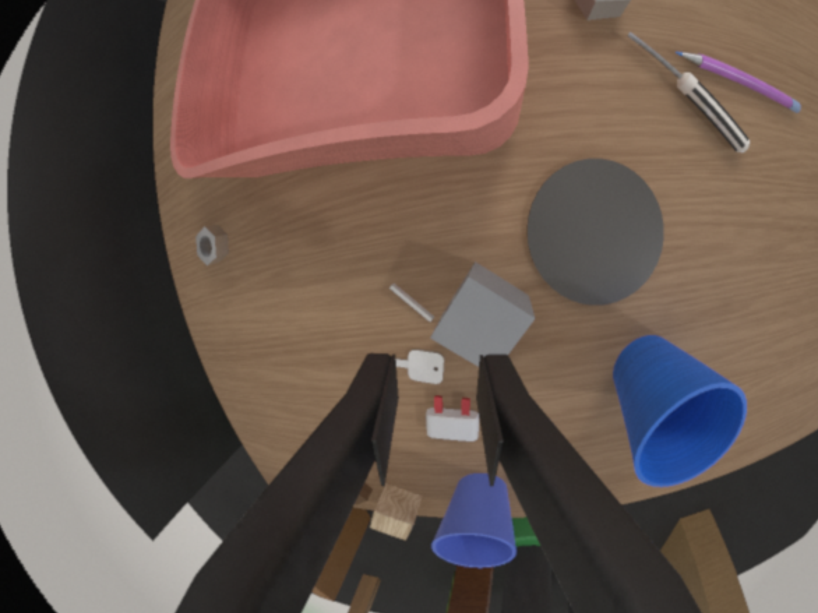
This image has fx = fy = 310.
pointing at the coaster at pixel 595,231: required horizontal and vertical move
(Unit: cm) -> 10.2 cm right, 3.8 cm up
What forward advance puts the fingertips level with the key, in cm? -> approximately 11.3 cm
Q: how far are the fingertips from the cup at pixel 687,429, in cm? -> approximately 19.3 cm
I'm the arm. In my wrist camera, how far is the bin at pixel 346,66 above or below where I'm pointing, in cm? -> 15.8 cm up
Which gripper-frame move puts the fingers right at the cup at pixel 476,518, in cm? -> 2.9 cm right, 17.8 cm down, 4.1 cm forward
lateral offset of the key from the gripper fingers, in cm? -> 1.2 cm left
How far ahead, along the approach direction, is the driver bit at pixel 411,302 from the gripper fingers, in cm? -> approximately 11.6 cm
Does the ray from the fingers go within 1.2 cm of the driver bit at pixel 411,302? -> no
